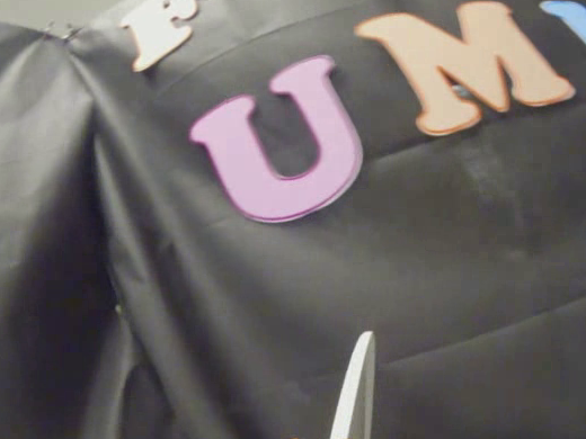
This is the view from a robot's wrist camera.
A straight line from pixel x=314, y=115 to the black cloth wall at x=497, y=293 would be 43.9 cm long.
Measured from the camera, the black cloth wall at x=497, y=293 is 45.1 cm away.
From the viewpoint of this photo, pixel x=507, y=422 is 40.3 cm away.
distance from pixel x=46, y=403 to pixel x=172, y=163 is roughly 56.6 cm
The photo places pixel x=172, y=163 at a depth of 72.9 cm.
Straight-line distance, pixel x=499, y=128 to pixel x=507, y=422: 53.9 cm.
The photo places pixel x=46, y=403 at a depth of 35.5 cm.
